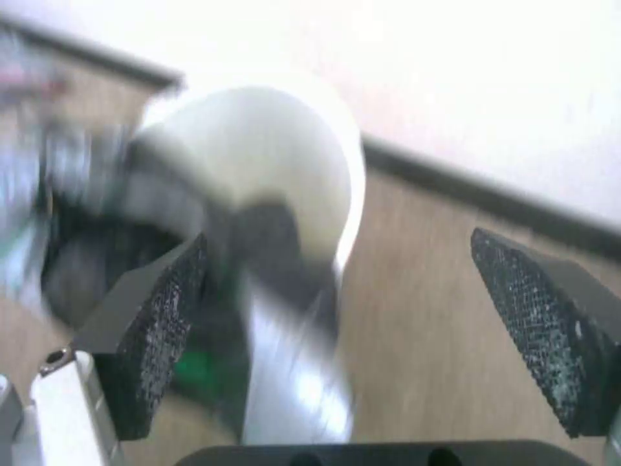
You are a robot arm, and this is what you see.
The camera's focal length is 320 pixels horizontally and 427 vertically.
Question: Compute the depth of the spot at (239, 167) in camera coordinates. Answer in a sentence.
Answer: In this image, the depth of the spot at (239, 167) is roughly 0.433 m.

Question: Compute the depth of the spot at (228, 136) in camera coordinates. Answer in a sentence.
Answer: In this image, the depth of the spot at (228, 136) is roughly 0.409 m.

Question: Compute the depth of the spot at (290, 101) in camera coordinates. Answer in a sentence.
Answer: In this image, the depth of the spot at (290, 101) is roughly 0.379 m.

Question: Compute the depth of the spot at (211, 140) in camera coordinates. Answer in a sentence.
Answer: In this image, the depth of the spot at (211, 140) is roughly 0.403 m.

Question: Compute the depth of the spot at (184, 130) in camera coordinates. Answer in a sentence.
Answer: In this image, the depth of the spot at (184, 130) is roughly 0.374 m.

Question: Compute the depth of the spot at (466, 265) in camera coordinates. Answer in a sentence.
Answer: In this image, the depth of the spot at (466, 265) is roughly 0.533 m.

